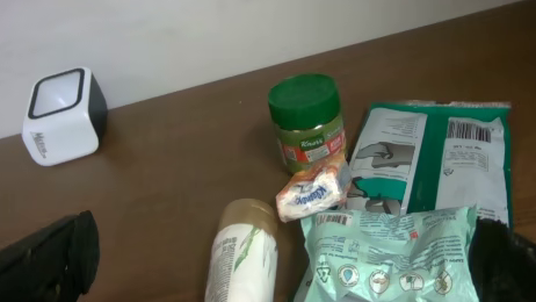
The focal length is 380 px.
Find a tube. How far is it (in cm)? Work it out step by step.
Location: (244, 253)
Endpoints: (211, 252), (276, 261)
Span in pixels = sqrt((276 - 211)^2 + (261 - 252)^2) = 66 px
Actual span ≈ 4.5 cm
Depth = focal length * actual span / span in pixels = 380 * 4.5 / 66 = 25.9 cm
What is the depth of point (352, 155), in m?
0.367
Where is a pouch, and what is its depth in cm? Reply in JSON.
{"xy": [395, 259], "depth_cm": 23.1}
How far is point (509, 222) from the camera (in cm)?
27.0
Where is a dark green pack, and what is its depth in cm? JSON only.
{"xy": [469, 129], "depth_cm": 35.7}
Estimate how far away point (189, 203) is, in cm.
38.0
